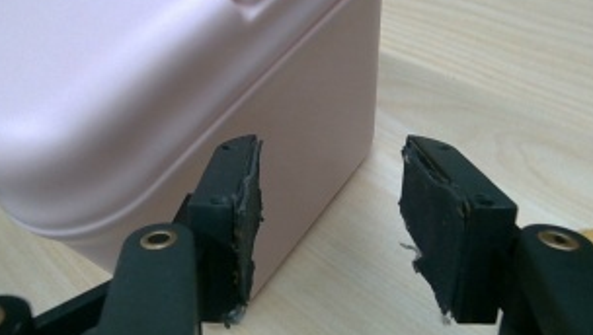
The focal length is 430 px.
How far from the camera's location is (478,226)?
71 millimetres

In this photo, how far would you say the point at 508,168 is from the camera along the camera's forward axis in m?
0.240

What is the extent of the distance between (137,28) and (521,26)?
11.22 inches

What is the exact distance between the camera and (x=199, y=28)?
0.113 m

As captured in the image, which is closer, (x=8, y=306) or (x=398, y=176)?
(x=8, y=306)

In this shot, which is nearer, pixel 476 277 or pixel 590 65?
pixel 476 277

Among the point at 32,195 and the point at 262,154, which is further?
the point at 262,154

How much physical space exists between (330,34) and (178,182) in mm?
75

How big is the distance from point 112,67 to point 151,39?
0.012m

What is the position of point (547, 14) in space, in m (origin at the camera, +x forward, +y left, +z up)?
(0.302, -0.183, 0.112)

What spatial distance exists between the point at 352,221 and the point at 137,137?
148 mm

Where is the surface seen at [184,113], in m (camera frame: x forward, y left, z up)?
(0.117, 0.031, 0.015)

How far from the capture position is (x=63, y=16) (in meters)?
0.119

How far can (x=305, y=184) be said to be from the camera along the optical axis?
0.199m

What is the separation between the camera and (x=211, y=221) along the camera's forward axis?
73mm

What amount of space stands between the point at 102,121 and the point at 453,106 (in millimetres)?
222

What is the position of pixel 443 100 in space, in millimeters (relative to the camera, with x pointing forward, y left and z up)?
(271, -95, 43)

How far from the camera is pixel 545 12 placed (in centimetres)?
30.3

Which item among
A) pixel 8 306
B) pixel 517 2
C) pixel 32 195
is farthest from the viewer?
pixel 517 2

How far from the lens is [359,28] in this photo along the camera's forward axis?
0.167m

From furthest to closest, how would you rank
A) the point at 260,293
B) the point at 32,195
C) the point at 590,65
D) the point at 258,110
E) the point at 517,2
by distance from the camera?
the point at 517,2, the point at 590,65, the point at 260,293, the point at 258,110, the point at 32,195

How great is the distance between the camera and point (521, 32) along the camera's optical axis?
0.296 m

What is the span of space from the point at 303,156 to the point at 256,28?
0.072 metres
